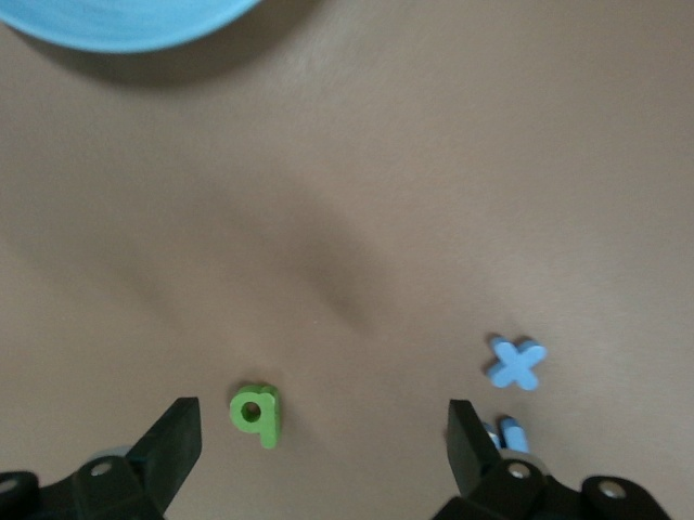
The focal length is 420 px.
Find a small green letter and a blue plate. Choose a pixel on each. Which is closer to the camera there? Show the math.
Small green letter: at (254, 412), depth ≈ 22.4 cm
Blue plate: at (102, 26), depth ≈ 17.5 cm
Comparison: 17.5 < 22.4
Closer: blue plate
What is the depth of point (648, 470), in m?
0.222
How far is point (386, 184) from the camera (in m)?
0.199
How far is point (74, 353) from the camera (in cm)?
22.3
